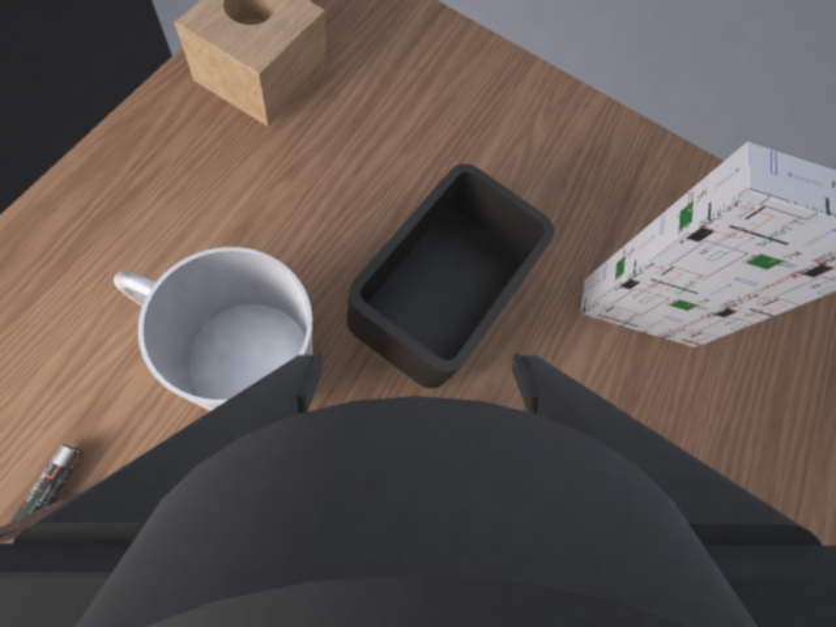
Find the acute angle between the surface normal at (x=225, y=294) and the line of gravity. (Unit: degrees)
88 degrees
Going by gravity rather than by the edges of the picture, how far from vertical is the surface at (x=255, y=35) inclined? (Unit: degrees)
90 degrees
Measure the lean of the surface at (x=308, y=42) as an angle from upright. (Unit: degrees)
0 degrees
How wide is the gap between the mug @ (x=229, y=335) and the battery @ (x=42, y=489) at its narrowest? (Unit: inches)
2.9 in
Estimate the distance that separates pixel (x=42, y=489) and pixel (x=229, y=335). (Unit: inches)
5.7 in
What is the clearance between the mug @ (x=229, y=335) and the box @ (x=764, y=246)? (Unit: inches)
8.7 in
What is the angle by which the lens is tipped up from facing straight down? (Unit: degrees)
21 degrees
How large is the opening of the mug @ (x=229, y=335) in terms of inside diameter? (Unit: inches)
3.6 in
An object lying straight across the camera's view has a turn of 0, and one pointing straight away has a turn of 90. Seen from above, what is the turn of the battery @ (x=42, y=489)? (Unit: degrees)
68 degrees
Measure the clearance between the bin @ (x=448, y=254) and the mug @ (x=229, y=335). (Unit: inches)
1.1 in
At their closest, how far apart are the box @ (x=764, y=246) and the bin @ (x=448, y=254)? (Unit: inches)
2.1 in
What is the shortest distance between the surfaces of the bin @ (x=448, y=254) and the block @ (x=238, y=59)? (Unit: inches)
6.4 in
